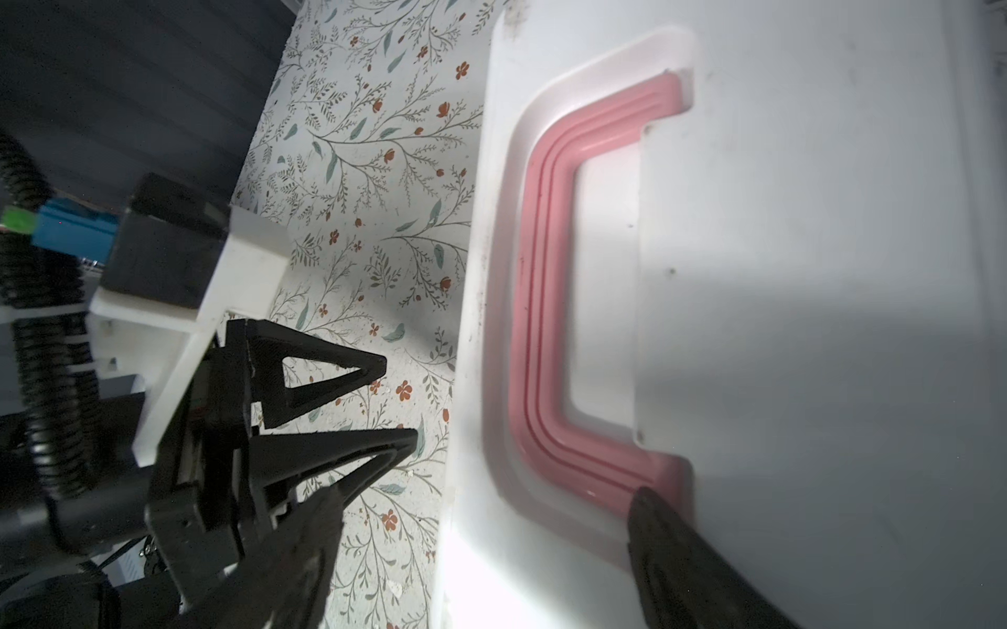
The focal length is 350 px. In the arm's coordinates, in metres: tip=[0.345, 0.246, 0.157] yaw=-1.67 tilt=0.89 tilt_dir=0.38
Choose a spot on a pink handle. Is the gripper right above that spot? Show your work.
Pink handle: pixel (582, 462)
Going straight down, the gripper lands at: (517, 493)
Offset right in the image ~ 0.022 m
Offset up in the image ~ 0.009 m
Image right, in the arm's axes = (cos(yaw), sin(yaw)) = (cos(-1.67), sin(-1.67)) = (-0.099, -0.995)
Image up, in the arm's axes = (-sin(yaw), cos(yaw)) = (0.995, -0.099)
Move = offset right * image right + offset up * image up = 0.022 * (-0.099, -0.995) + 0.009 * (0.995, -0.099) = (0.007, -0.023) m
New position = tip + move = (0.345, 0.246) + (0.007, -0.023) = (0.352, 0.223) m
Length of the move = sqrt(0.007**2 + (-0.023)**2) = 0.024 m
Lined up (within 0.02 m)? 0.024 >= 0.02, so no
